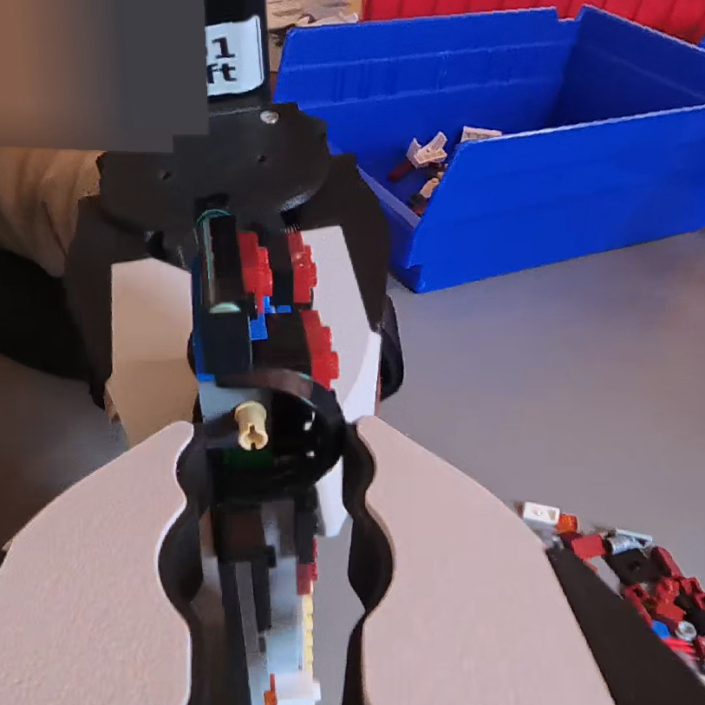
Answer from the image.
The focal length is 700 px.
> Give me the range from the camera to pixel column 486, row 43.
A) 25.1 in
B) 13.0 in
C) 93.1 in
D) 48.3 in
A
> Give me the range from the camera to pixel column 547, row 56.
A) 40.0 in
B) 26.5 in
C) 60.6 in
B
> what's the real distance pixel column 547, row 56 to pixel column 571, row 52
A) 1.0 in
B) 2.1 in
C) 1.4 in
A
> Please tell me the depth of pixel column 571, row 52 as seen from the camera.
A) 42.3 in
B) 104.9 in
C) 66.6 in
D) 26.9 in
D
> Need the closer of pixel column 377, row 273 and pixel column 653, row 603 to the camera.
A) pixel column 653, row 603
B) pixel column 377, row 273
B
